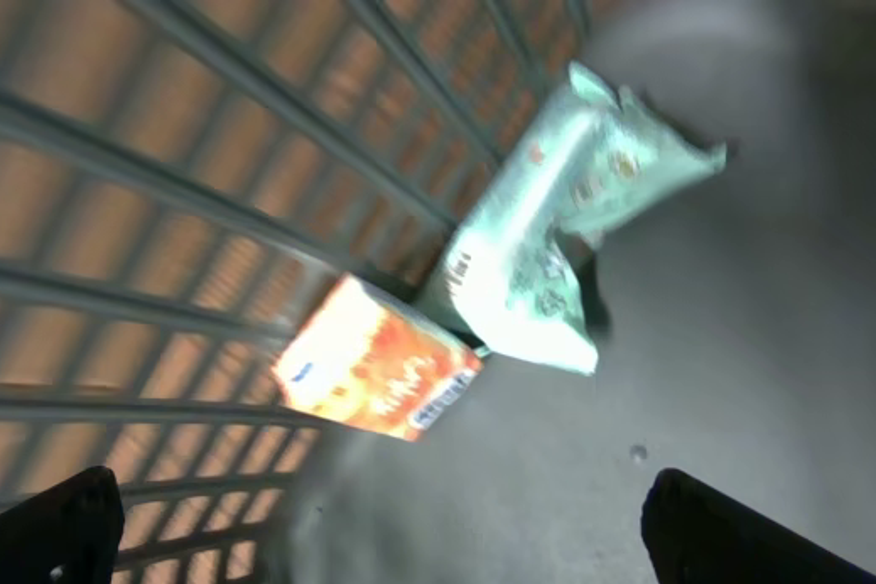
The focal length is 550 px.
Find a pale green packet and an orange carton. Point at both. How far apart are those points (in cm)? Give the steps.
Pale green packet: at (600, 161), depth ≈ 20.2 cm
Orange carton: at (373, 368), depth ≈ 20.4 cm
Difference in the image plane ≈ 11.3 cm
Depth difference = 20.4 − 20.2 = 0.2 cm
Distance = √(difference in the image plane² + depth difference²) = √(11.3² + 0.2²) = 11.3 cm
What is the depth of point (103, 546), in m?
0.091
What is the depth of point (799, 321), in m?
0.196
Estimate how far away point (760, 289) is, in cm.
20.3
